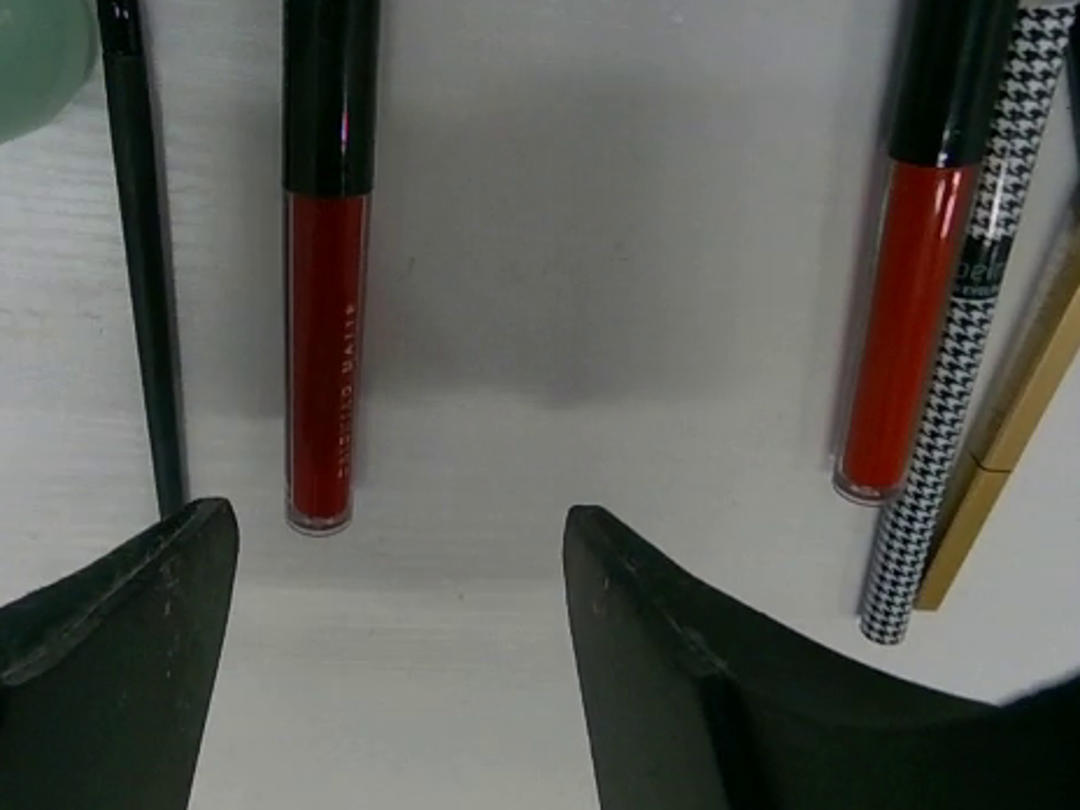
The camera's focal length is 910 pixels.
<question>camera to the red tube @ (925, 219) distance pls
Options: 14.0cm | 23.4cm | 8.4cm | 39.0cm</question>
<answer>14.0cm</answer>
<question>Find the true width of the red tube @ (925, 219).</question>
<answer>1.1cm</answer>
